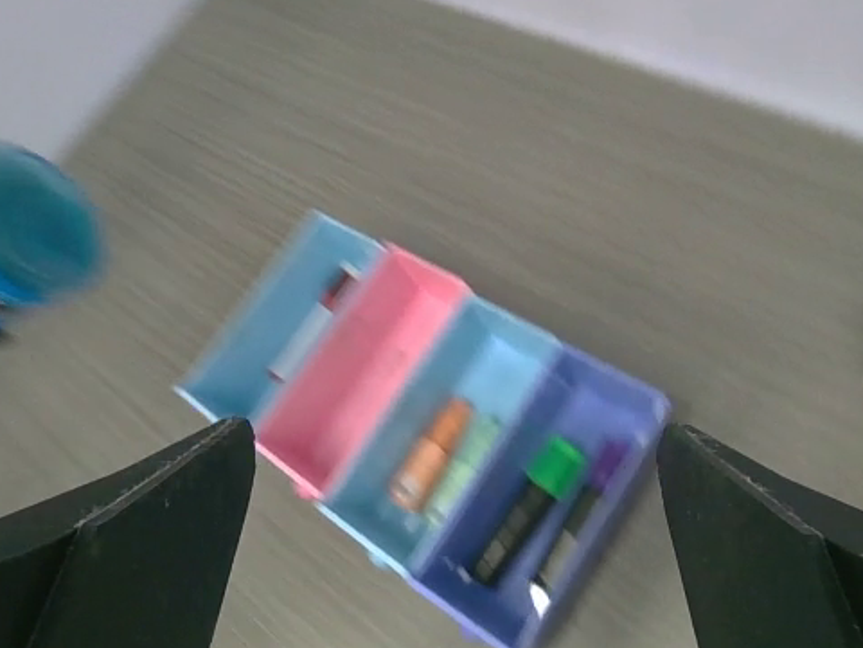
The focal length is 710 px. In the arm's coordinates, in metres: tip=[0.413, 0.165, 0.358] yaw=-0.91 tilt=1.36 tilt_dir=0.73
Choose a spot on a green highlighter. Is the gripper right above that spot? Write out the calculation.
Green highlighter: pixel (556, 470)
Going straight down, the gripper lands at: (610, 619)
Gap right in the image ≈ -0.025 m
Gap up in the image ≈ 0.089 m
Image right, in the arm's axes = (cos(yaw), sin(yaw)) = (cos(-0.91), sin(-0.91)) = (0.614, -0.790)
Image up, in the arm's axes = (-sin(yaw), cos(yaw)) = (0.790, 0.614)
Move = gap right × image right + gap up × image up = -0.025 × (0.614, -0.790) + 0.089 × (0.790, 0.614) = (0.055, 0.074) m
Goal = tip + move = (0.413, 0.165) + (0.055, 0.074) = (0.468, 0.239) m
Length of the move = √(0.055² + 0.074²) = 0.092 m
Lined up (within 0.02 m)? 0.092 ≥ 0.02, so no
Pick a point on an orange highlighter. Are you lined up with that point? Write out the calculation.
Orange highlighter: pixel (412, 488)
Going straight down, the gripper lands at: (610, 619)
Gap right in the image ≈ -0.125 m
Gap up in the image ≈ 0.086 m
Image right, in the arm's axes = (cos(yaw), sin(yaw)) = (cos(-0.91), sin(-0.91)) = (0.614, -0.790)
Image up, in the arm's axes = (-sin(yaw), cos(yaw)) = (0.790, 0.614)
Move = gap right × image right + gap up × image up = -0.125 × (0.614, -0.790) + 0.086 × (0.790, 0.614) = (-0.009, 0.152) m
Goal = tip + move = (0.413, 0.165) + (-0.009, 0.152) = (0.404, 0.317) m
Length of the move = √((-0.009)² + 0.152²) = 0.152 m
Lined up (within 0.02 m)? 0.152 ≥ 0.02, so no
